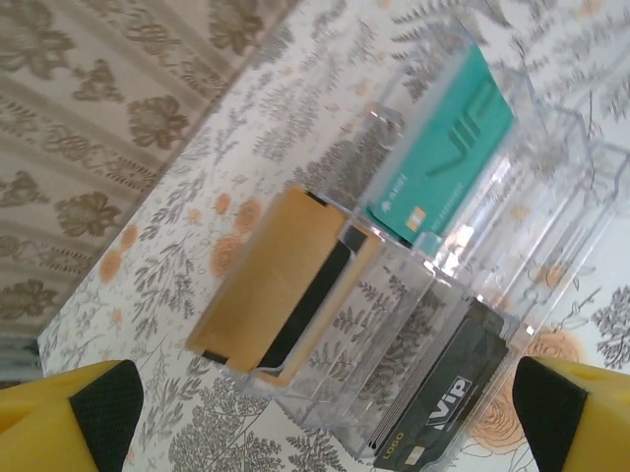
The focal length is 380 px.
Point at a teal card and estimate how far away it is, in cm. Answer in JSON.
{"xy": [467, 127], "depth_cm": 18.0}
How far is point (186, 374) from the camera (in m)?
0.329
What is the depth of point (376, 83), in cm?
31.8
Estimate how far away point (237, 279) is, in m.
0.172
